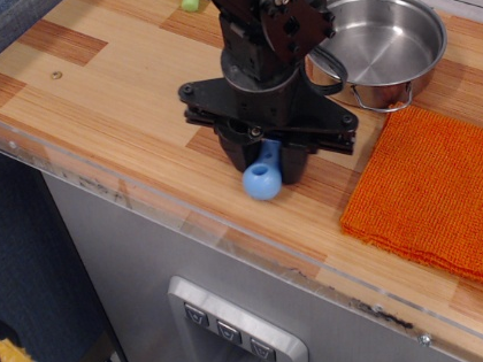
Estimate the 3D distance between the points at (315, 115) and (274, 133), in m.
0.03
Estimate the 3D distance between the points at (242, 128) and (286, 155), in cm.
3.0
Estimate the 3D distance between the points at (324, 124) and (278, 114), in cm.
2.7
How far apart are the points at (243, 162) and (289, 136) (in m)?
0.04
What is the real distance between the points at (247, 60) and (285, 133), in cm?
7.7
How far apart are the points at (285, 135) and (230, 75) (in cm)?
6.8
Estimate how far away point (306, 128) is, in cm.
37.8
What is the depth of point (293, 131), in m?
0.39
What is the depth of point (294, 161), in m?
0.40
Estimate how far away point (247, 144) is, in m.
0.42
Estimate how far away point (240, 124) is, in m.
0.40
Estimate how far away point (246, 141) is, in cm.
41.6
